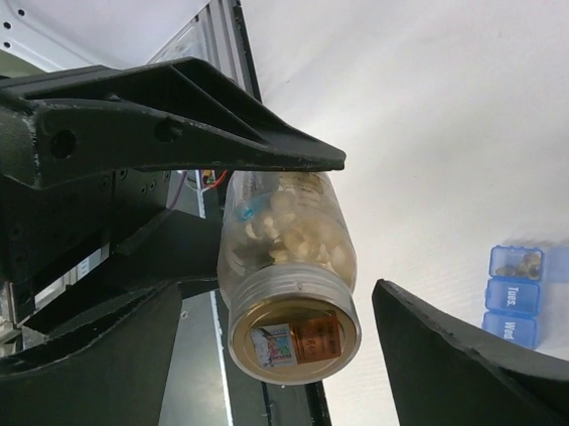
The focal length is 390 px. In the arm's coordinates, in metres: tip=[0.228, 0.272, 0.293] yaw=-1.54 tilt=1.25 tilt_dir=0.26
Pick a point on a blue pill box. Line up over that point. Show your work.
Blue pill box: pixel (520, 331)
Spot straight below the gripper: (273, 282)
Error right in the image ≈ 0.058 m
Error up in the image ≈ -0.012 m
Image right, in the arm's axes = (cos(yaw), sin(yaw)) = (cos(-1.54), sin(-1.54)) = (0.031, -1.000)
Image up, in the arm's axes = (-sin(yaw), cos(yaw)) = (1.000, 0.031)
Move = error right × image right + error up × image up = 0.058 × (0.031, -1.000) + (-0.012) × (1.000, 0.031) = (-0.010, -0.058) m
New position = tip + move = (0.228, 0.272) + (-0.010, -0.058) = (0.218, 0.214) m
Length of the move = √((-0.010)² + (-0.058)²) = 0.059 m
Lined up to begin with (within 0.02 m)? 0.059 ≥ 0.02, so no
